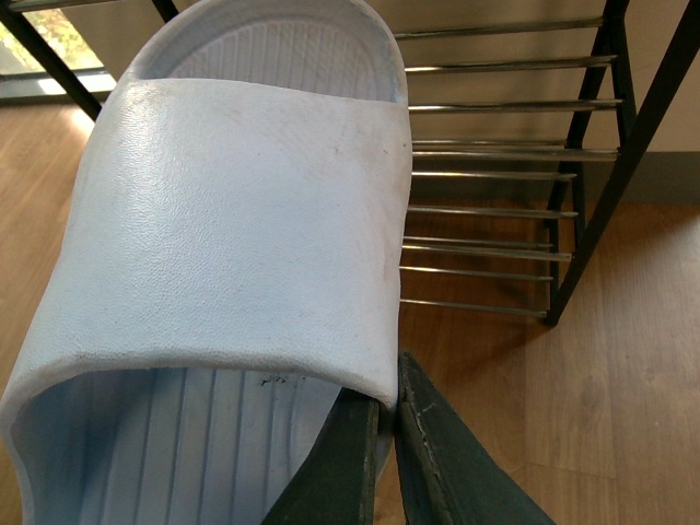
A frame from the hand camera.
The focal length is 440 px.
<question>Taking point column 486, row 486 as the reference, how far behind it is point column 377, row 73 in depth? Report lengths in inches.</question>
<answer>roughly 2.6 inches</answer>
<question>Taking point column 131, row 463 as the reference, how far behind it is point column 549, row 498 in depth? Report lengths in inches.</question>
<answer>roughly 16.2 inches</answer>
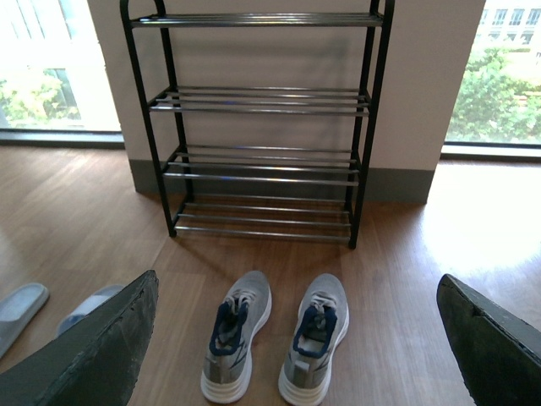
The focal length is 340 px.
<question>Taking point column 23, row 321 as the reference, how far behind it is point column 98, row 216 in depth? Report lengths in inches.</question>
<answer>roughly 13.1 inches</answer>
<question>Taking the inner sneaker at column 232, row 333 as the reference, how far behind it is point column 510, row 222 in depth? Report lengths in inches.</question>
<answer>roughly 15.8 inches</answer>
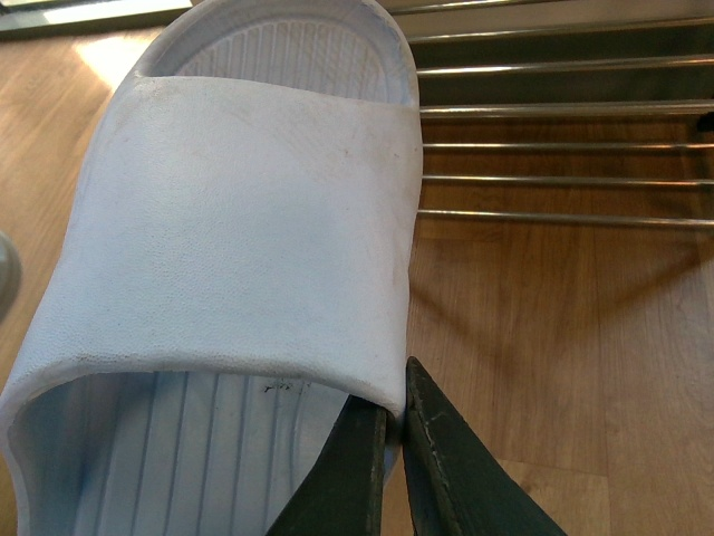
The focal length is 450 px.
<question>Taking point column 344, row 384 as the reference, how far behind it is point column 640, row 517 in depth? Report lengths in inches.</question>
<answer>roughly 11.7 inches</answer>
